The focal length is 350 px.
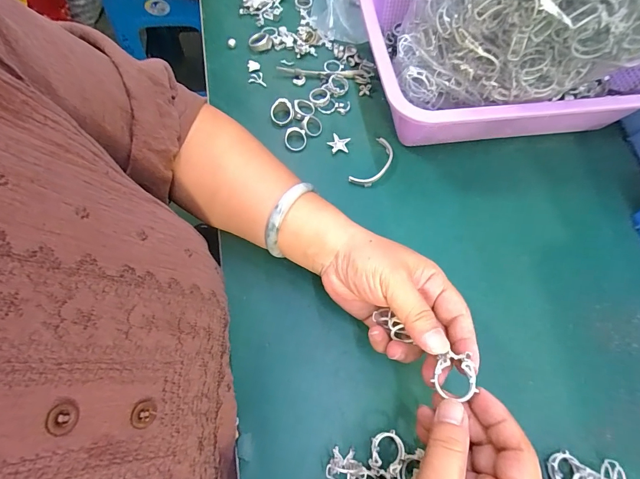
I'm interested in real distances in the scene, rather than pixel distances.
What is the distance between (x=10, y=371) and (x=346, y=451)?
8.83 inches

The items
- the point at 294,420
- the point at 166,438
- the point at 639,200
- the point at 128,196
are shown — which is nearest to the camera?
the point at 166,438

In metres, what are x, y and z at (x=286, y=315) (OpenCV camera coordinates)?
(-0.029, 0.067, 0.308)

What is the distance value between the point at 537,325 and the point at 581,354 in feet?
0.135

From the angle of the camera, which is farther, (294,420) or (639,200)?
(639,200)

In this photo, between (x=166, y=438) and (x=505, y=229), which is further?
(x=505, y=229)

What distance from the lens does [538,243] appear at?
0.352m

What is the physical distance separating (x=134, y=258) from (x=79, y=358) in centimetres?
5.5

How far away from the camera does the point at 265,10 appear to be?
0.447 meters

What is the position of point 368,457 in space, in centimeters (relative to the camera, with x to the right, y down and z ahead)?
(3.7, 16.8, 26.8)

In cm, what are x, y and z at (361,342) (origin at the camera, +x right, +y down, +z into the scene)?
(3.6, 8.9, 30.1)

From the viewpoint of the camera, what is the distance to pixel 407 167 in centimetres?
37.7

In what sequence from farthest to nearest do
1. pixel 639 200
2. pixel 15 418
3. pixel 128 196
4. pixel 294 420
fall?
pixel 639 200, pixel 294 420, pixel 128 196, pixel 15 418

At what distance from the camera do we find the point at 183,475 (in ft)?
0.615

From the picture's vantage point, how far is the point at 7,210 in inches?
5.94

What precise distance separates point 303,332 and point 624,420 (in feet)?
0.904

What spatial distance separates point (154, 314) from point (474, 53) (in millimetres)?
317

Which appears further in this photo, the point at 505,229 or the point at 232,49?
the point at 232,49

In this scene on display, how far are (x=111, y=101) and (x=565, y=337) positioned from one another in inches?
16.18

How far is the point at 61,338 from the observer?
6.20 inches

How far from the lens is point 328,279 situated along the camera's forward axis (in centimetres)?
26.8

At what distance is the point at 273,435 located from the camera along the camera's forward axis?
274 millimetres

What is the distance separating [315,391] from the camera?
0.939 feet
